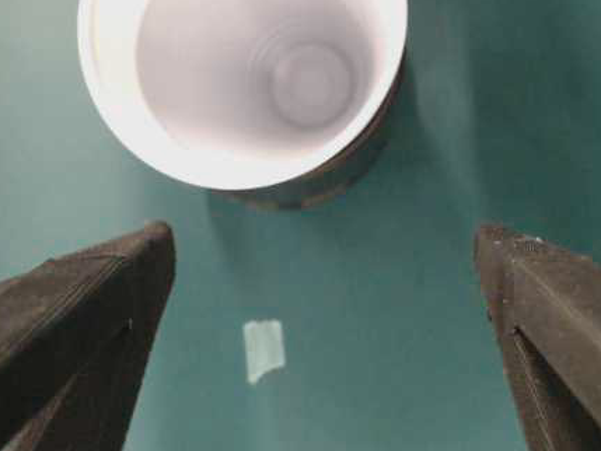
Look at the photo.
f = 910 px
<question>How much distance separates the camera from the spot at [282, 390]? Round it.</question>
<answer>29 cm</answer>
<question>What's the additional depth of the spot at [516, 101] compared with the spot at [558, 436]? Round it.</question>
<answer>17 cm</answer>
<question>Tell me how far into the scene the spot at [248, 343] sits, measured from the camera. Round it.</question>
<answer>29 cm</answer>
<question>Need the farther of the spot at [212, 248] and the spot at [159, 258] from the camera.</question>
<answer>the spot at [212, 248]</answer>
